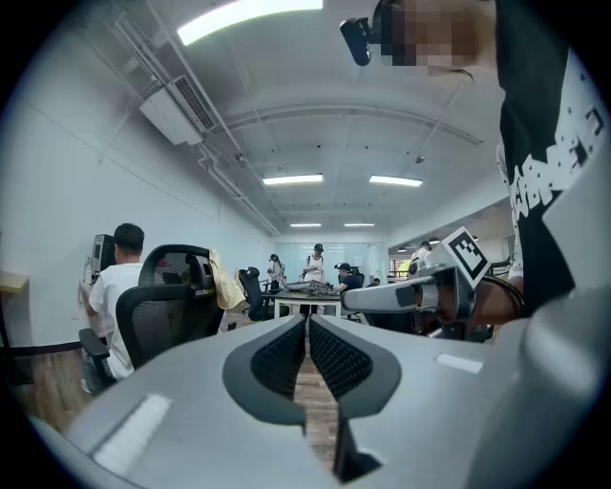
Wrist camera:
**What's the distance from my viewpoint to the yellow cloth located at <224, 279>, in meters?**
around 0.50 meters

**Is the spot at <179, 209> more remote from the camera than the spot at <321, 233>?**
no

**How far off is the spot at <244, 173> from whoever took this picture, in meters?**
around 3.49 meters

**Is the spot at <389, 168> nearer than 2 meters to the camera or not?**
no

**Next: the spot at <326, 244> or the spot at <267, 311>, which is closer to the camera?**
the spot at <267, 311>

